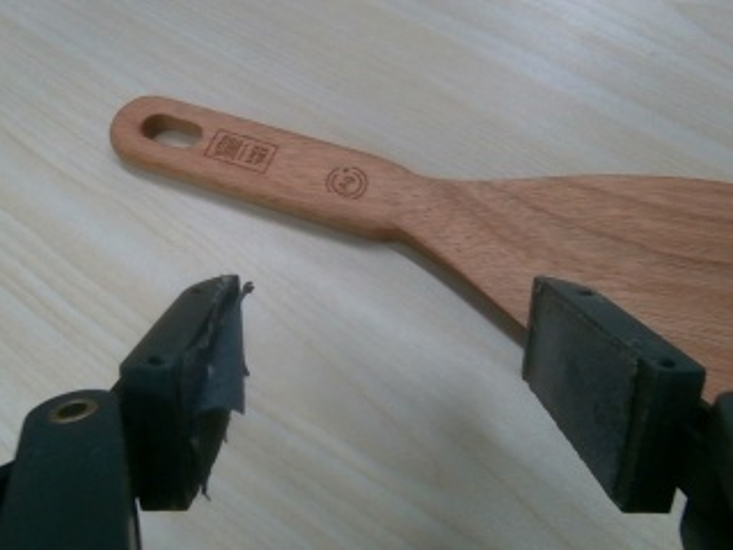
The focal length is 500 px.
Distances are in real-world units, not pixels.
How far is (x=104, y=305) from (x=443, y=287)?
0.10m

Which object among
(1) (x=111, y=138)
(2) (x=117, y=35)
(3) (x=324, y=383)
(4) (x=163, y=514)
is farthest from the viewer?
(2) (x=117, y=35)

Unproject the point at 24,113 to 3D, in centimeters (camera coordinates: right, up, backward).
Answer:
(-11.7, 5.5, -16.3)

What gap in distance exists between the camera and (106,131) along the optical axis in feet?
0.53

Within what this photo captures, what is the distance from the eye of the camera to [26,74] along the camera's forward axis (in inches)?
6.67

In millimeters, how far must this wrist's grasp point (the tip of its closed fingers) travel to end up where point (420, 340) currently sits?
28

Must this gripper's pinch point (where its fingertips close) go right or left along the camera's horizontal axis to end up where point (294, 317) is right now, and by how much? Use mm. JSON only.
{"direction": "left", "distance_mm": 22}

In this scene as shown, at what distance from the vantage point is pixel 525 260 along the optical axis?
13.9 cm

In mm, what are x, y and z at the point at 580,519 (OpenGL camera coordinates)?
(50, -58, -120)

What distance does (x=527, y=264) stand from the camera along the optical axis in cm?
13.7

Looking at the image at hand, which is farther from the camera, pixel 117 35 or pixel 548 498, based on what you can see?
pixel 117 35

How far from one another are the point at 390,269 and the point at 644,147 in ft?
0.31

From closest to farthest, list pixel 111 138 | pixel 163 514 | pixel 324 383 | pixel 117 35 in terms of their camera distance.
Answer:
pixel 163 514, pixel 324 383, pixel 111 138, pixel 117 35

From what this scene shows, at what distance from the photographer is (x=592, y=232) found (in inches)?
5.59

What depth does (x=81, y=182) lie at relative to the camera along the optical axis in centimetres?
15.2

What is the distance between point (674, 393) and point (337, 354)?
0.270 ft

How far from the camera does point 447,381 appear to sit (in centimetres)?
13.1

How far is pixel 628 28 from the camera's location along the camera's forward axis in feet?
0.62

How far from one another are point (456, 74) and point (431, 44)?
0.02m

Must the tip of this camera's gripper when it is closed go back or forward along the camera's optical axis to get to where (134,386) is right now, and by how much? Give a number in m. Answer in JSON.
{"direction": "back", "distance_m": 0.050}

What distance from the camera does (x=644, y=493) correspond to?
0.232 ft

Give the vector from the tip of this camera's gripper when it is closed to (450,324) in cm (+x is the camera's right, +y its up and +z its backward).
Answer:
(2.0, -0.7, -2.5)

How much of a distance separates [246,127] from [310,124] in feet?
0.07

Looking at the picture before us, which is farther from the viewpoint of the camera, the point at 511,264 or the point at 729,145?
the point at 729,145

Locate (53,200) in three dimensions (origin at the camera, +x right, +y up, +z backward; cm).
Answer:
(-9.8, 2.3, -14.9)

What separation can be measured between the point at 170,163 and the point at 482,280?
0.10 metres
